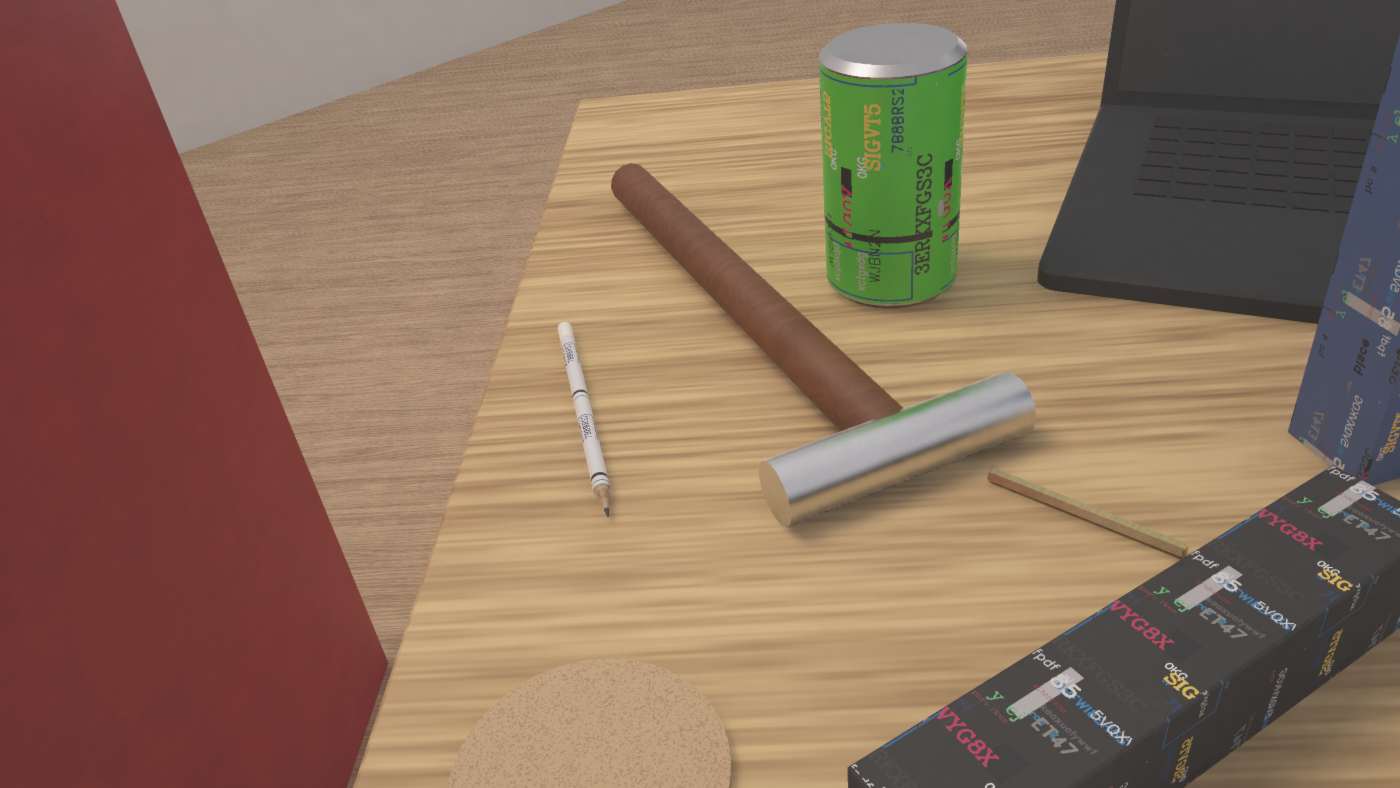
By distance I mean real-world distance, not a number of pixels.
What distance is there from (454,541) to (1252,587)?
10.99 inches

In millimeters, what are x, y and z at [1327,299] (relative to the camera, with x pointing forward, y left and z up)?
(380, -226, 34)

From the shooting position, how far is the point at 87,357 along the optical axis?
730 millimetres

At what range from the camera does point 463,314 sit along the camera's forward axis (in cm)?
186.6

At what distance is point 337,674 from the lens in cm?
108.8

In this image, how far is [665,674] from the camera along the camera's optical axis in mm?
346

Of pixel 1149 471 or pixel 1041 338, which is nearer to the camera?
pixel 1149 471

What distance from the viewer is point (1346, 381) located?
381 mm

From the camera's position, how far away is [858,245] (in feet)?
1.655

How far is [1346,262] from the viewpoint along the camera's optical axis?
0.368 metres

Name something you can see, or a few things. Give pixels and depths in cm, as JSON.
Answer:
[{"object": "can", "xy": [892, 161], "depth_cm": 47.3}]

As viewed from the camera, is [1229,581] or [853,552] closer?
[1229,581]

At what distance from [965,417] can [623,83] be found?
251.9cm

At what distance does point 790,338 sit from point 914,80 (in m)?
0.122

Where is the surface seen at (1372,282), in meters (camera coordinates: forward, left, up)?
(0.359, -0.229, 0.038)

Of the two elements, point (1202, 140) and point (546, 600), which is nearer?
point (546, 600)

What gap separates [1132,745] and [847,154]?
0.971 ft

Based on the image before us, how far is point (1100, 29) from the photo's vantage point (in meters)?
2.735
